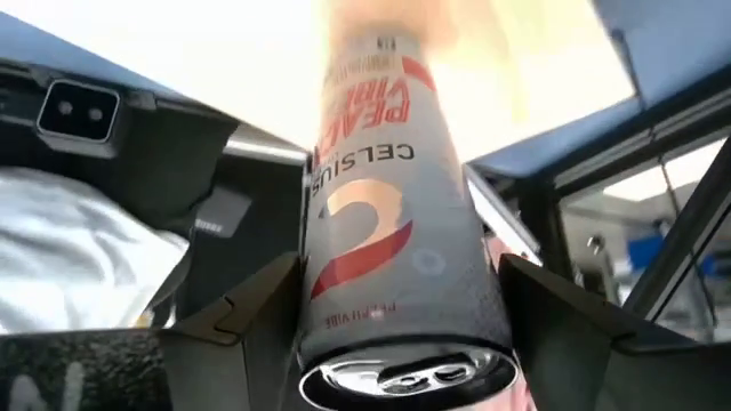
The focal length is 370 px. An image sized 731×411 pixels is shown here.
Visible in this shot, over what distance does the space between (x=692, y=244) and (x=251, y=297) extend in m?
0.315

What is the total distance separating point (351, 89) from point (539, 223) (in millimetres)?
340

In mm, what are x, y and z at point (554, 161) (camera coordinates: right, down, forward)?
(190, -47, 380)

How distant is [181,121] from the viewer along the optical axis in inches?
12.37

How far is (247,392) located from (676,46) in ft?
0.976

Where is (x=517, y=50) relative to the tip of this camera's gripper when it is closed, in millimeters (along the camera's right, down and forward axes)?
(59, -92, 64)

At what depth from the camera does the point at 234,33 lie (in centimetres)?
16.4

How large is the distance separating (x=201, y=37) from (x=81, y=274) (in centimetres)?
65.9

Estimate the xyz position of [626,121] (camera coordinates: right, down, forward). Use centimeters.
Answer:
(21.7, -7.2, 31.0)

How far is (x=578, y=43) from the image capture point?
0.560ft

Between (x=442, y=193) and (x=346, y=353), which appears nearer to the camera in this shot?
(x=346, y=353)

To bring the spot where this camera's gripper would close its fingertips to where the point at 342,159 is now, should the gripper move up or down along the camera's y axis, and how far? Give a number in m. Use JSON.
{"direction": "up", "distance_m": 0.033}

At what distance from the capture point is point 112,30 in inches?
6.48

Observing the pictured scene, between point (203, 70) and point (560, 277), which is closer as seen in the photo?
point (560, 277)

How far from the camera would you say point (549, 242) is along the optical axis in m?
0.399

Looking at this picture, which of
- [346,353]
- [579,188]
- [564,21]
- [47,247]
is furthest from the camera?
[47,247]

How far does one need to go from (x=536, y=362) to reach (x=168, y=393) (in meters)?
0.075

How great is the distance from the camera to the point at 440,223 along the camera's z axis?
94mm

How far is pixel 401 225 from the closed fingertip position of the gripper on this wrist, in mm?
23

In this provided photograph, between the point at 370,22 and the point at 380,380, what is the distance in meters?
0.139

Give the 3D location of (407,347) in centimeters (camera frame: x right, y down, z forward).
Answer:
(0.8, 2.9, 7.6)

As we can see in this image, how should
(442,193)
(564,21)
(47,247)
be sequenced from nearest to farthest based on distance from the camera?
(442,193) → (564,21) → (47,247)

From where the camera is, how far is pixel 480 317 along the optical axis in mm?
81

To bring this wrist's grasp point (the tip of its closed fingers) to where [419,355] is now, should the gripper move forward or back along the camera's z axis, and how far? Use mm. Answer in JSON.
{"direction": "back", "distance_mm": 30}

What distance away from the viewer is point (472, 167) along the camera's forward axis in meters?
0.398

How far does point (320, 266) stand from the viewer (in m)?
0.093

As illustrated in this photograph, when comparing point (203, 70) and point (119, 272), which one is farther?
point (119, 272)
